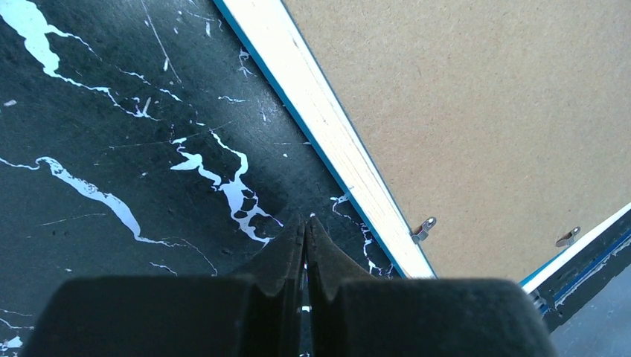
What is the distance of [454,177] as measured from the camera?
18.4 cm

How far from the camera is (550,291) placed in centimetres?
30.8

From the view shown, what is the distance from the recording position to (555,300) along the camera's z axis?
1.049 ft

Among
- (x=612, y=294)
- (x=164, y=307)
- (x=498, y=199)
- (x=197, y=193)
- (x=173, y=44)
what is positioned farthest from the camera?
(x=612, y=294)

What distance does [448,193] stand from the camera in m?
0.188

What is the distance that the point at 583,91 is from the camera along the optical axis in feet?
0.612

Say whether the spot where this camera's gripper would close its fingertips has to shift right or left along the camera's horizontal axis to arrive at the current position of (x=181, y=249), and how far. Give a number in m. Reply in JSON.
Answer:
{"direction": "left", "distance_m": 0.060}

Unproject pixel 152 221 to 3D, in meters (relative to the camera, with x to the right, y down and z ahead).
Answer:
(-0.072, 0.018, 0.146)

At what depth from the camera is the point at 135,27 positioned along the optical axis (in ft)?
0.378

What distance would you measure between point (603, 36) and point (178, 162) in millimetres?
232

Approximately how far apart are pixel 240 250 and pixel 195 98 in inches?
3.13

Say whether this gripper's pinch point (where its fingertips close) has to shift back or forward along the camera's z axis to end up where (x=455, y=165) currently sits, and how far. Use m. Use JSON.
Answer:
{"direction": "forward", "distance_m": 0.031}

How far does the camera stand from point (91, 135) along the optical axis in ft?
0.407

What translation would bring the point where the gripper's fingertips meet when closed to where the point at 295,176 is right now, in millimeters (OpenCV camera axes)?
(-5, -20, 13)

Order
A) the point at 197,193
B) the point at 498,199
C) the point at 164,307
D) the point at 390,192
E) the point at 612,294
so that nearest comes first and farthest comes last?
the point at 164,307
the point at 197,193
the point at 390,192
the point at 498,199
the point at 612,294

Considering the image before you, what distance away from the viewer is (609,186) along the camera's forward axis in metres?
0.236

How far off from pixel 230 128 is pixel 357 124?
0.059m

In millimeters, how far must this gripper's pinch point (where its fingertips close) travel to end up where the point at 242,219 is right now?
33

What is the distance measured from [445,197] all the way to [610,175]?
145 millimetres

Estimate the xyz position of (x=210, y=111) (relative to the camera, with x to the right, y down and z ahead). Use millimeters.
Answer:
(-42, -30, 136)

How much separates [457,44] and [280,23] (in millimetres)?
84

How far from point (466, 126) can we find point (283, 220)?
0.110 m

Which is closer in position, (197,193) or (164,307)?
(164,307)

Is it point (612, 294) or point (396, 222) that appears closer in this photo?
point (396, 222)

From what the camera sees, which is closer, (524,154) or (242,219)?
(242,219)

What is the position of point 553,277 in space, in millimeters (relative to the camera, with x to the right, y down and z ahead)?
(229, 91, 299)

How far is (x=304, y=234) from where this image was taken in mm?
125
